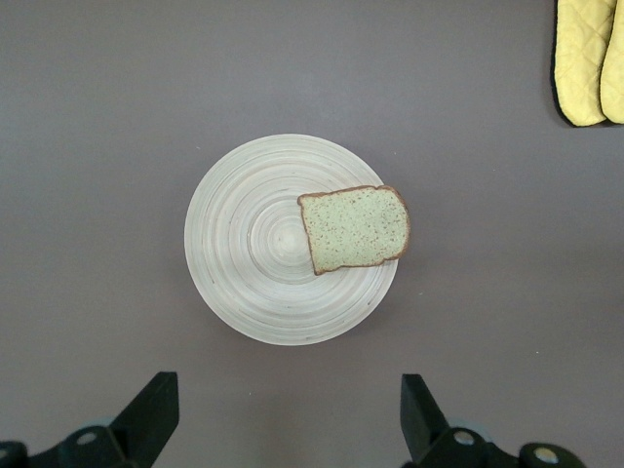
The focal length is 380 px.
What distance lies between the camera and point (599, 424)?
1.991ft

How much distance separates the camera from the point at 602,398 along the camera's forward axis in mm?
599

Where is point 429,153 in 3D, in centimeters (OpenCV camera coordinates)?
(16.3, -12.1, 53.8)

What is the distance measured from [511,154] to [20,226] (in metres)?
0.722

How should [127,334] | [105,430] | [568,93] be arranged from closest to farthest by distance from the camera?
[105,430] → [568,93] → [127,334]

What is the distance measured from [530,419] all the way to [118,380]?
0.664 m

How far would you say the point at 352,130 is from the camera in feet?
1.748

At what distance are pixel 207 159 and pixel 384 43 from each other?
11.57 inches

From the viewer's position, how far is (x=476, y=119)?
0.529m

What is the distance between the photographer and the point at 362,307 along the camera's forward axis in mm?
537

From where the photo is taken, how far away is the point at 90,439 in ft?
0.335

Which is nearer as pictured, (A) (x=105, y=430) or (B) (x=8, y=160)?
(A) (x=105, y=430)

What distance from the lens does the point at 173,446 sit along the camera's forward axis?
2.001 ft

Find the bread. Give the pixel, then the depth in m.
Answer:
[355, 227], 0.510 m

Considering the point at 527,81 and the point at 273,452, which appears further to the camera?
the point at 273,452

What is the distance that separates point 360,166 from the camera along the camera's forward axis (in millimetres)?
504

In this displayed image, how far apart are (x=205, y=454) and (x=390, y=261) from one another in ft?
1.438

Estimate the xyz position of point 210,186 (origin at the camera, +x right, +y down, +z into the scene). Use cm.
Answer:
(-14.3, -7.0, 51.4)

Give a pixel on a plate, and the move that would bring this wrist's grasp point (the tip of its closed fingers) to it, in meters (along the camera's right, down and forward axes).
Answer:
[253, 244], offset (-0.078, -0.054, 0.387)
